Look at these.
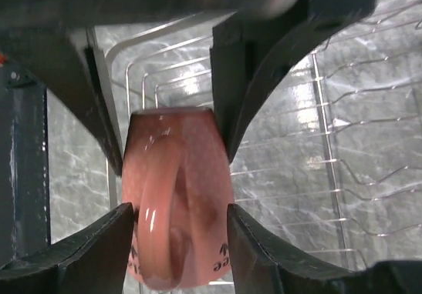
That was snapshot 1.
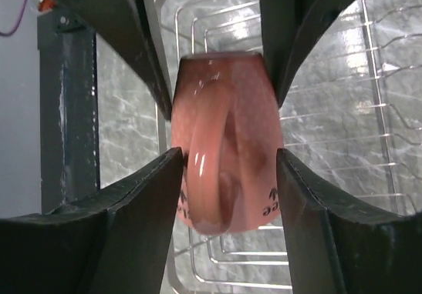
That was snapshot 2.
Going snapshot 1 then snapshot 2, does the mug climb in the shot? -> yes
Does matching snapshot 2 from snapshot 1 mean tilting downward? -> yes
